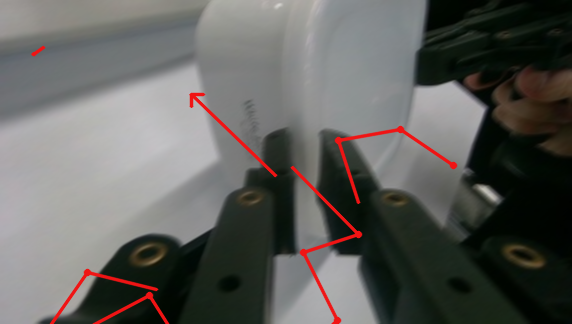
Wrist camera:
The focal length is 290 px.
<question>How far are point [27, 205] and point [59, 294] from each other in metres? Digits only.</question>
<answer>0.05</answer>
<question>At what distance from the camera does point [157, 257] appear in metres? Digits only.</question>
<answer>0.06</answer>
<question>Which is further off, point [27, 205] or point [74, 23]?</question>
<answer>point [74, 23]</answer>
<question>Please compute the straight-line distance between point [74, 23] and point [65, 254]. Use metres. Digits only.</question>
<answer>0.16</answer>
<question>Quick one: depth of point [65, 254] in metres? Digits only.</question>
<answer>0.14</answer>
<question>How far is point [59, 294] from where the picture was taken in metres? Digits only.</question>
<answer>0.13</answer>
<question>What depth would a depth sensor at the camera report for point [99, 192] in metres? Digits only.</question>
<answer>0.16</answer>
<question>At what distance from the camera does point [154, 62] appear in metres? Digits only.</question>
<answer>0.23</answer>
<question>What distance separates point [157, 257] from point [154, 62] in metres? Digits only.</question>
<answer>0.21</answer>
